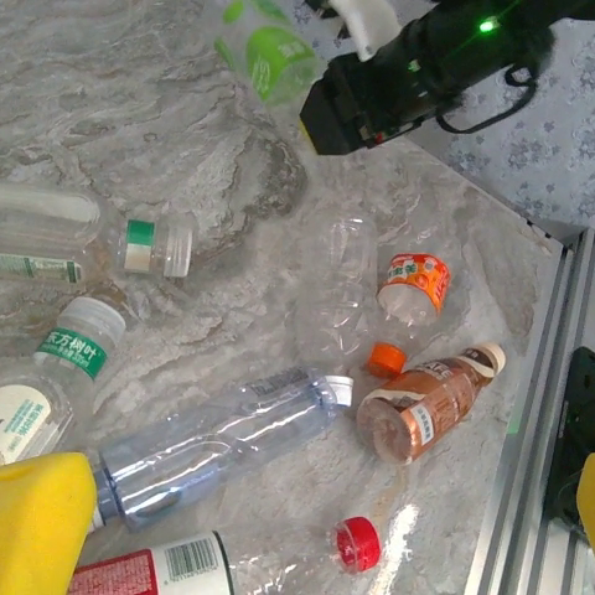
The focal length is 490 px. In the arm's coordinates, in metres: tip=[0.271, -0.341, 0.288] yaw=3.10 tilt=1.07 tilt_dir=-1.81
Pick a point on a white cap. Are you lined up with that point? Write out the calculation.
White cap: pixel (92, 310)
Where the gripper would land, going straight down: (203, 567)
Gap right in the image: about -0.092 m
Gap up in the image: about 0.147 m
Image right, in the arm's axes = (cos(yaw), sin(yaw)) = (cos(3.10), sin(3.10)) = (-0.999, 0.042)
Image up, in the arm's axes = (-sin(yaw), cos(yaw)) = (-0.042, -0.999)
Move = gap right * image right + gap up * image up = -0.092 * (-0.999, 0.042) + 0.147 * (-0.042, -0.999) = (0.086, -0.151) m
Goal = tip + move = (0.271, -0.341) + (0.086, -0.151) = (0.357, -0.492) m
Length of the move = sqrt(0.086^2 + (-0.151)^2) = 0.174 m
Lined up (within 0.02 m)? 0.174 >= 0.02, so no
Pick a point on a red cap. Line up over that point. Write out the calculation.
Red cap: pixel (356, 533)
Where the gripper would land, going straight down: (203, 567)
Gap right in the image: about 0.096 m
Gap up in the image: about 0.024 m
Image right, in the arm's axes = (cos(yaw), sin(yaw)) = (cos(3.10), sin(3.10)) = (-0.999, 0.042)
Image up, in the arm's axes = (-sin(yaw), cos(yaw)) = (-0.042, -0.999)
Move = gap right * image right + gap up * image up = 0.096 * (-0.999, 0.042) + 0.024 * (-0.042, -0.999) = (-0.097, -0.020) m
Goal = tip + move = (0.271, -0.341) + (-0.097, -0.020) = (0.174, -0.361) m
Length of the move = sqrt((-0.097)^2 + (-0.020)^2) = 0.099 m
Lined up before moving (within 0.02 m)? 0.099 >= 0.02, so no
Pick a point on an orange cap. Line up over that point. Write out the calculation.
Orange cap: pixel (387, 360)
Where the gripper would land, going straight down: (203, 567)
Gap right in the image: about 0.132 m
Gap up in the image: about 0.159 m
Image right, in the arm's axes = (cos(yaw), sin(yaw)) = (cos(3.10), sin(3.10)) = (-0.999, 0.042)
Image up, in the arm's axes = (-sin(yaw), cos(yaw)) = (-0.042, -0.999)
Move = gap right * image right + gap up * image up = 0.132 * (-0.999, 0.042) + 0.159 * (-0.042, -0.999) = (-0.139, -0.153) m
Goal = tip + move = (0.271, -0.341) + (-0.139, -0.153) = (0.132, -0.494) m
Length of the move = sqrt((-0.139)^2 + (-0.153)^2) = 0.207 m
Lined up before moving (within 0.02 m)? 0.207 >= 0.02, so no
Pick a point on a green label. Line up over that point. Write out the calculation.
Green label: pixel (65, 343)
Where the gripper would land, going straight down: (203, 567)
Gap right in the image: about -0.101 m
Gap up in the image: about 0.120 m
Image right, in the arm's axes = (cos(yaw), sin(yaw)) = (cos(3.10), sin(3.10)) = (-0.999, 0.042)
Image up, in the arm's axes = (-sin(yaw), cos(yaw)) = (-0.042, -0.999)
Move = gap right * image right + gap up * image up = -0.101 * (-0.999, 0.042) + 0.120 * (-0.042, -0.999) = (0.096, -0.124) m
Goal = tip + move = (0.271, -0.341) + (0.096, -0.124) = (0.367, -0.465) m
Length of the move = sqrt(0.096^2 + (-0.124)^2) = 0.157 m
Lined up before moving (within 0.02 m)? 0.157 >= 0.02, so no
